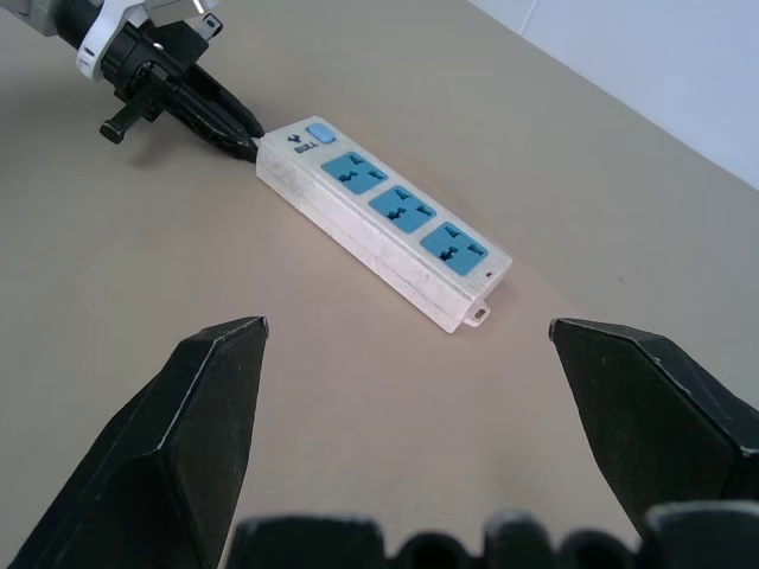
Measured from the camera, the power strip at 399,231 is 0.29 m away.
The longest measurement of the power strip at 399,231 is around 0.18 m.
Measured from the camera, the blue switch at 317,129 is 0.34 m away.
